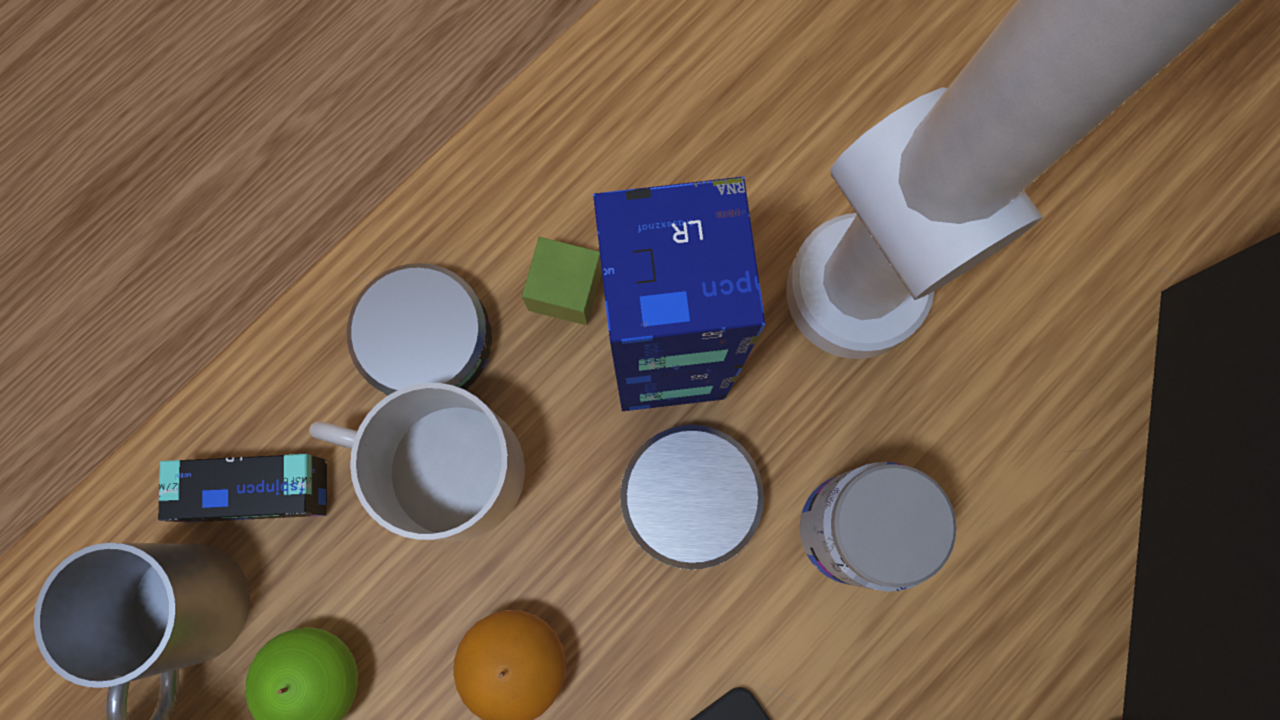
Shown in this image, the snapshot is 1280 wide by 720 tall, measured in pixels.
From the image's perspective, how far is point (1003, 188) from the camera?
1.354 feet

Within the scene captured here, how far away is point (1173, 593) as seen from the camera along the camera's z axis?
58.8 centimetres

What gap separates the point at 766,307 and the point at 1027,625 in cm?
25.1

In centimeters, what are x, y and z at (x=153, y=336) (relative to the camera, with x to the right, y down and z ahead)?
(-67.2, -3.2, 143.5)

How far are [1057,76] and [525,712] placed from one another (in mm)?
424

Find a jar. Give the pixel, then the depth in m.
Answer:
(879, 527), 0.532 m

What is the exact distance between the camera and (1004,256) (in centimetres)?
67.3

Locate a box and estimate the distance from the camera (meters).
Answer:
(678, 289), 0.438 meters

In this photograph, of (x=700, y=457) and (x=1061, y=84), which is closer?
(x=1061, y=84)

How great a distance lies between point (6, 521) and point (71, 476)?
10.1cm

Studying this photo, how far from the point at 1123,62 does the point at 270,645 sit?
51.5 cm

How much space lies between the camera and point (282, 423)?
0.656m

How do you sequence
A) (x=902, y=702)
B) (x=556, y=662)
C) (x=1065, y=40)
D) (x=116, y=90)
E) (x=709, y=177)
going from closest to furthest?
(x=1065, y=40) < (x=556, y=662) < (x=902, y=702) < (x=709, y=177) < (x=116, y=90)

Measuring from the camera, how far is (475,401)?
57.2 cm

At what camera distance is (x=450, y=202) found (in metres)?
0.681

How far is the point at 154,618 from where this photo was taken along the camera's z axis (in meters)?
0.631

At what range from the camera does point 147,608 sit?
2.074 feet

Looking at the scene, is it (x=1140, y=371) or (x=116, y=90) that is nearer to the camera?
(x=1140, y=371)

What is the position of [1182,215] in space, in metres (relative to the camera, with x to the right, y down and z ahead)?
(0.353, -0.094, 0.677)
